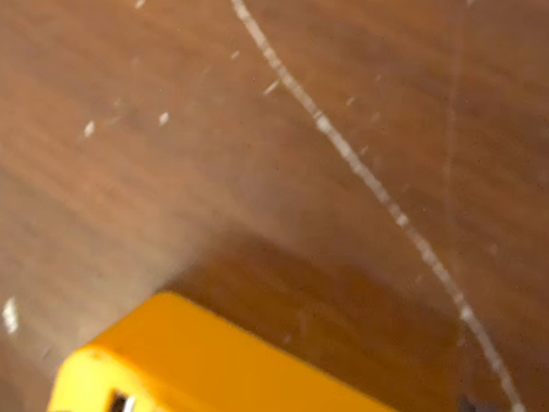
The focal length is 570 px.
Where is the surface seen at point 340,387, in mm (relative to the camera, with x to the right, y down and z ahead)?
(14, 36, 129)

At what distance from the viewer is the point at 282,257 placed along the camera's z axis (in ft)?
0.427

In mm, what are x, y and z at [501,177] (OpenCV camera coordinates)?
(44, -6, 114)

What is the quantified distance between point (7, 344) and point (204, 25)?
9.8 cm

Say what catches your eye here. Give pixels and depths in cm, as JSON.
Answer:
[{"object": "orange plastic power strip", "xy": [300, 398], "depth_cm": 12.3}]

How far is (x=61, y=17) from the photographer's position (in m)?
0.138

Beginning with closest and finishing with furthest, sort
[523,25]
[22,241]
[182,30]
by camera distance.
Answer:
1. [523,25]
2. [182,30]
3. [22,241]

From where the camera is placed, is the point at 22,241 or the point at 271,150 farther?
the point at 22,241

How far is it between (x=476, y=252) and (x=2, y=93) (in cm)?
12.2

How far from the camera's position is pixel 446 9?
112 mm

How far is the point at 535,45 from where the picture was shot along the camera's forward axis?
0.108 meters

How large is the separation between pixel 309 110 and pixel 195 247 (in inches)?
1.61

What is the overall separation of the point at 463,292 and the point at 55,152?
4.01 inches

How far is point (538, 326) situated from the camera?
0.382 feet

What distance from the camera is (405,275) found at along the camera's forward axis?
12.3 centimetres

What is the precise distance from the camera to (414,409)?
127 millimetres

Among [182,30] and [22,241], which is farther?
[22,241]

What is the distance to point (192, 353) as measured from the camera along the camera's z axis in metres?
0.123
